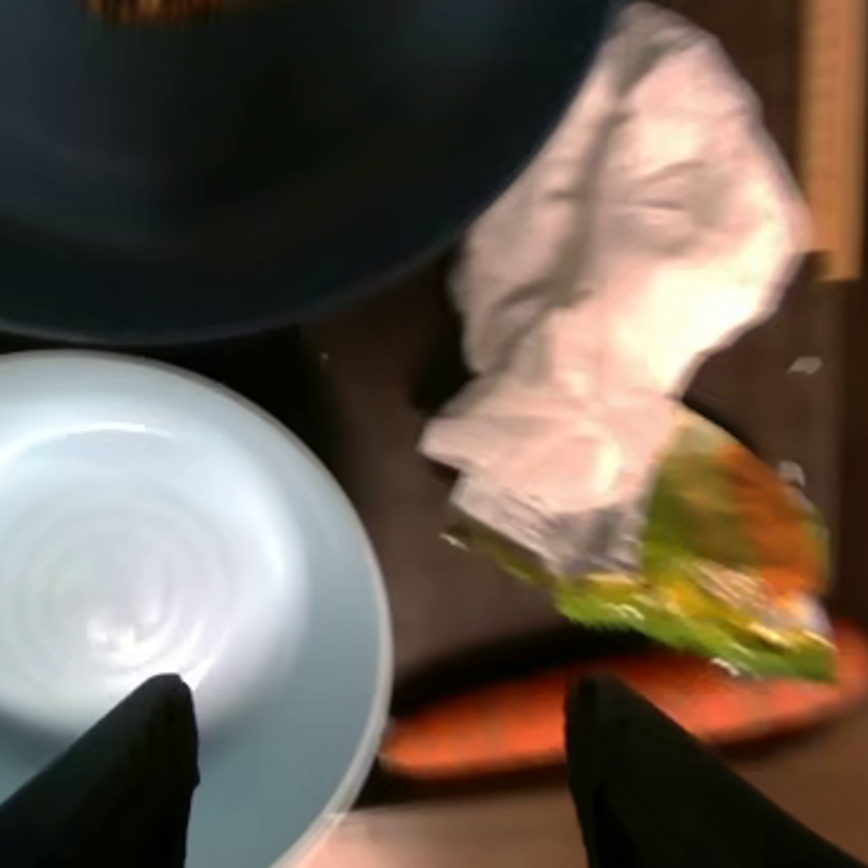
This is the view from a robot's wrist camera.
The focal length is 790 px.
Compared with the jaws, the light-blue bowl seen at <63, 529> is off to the left.
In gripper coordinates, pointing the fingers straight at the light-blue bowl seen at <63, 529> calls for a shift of 3.0 inches to the left and 1.2 inches down.
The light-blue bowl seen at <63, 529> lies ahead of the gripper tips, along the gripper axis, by 3.4 inches.
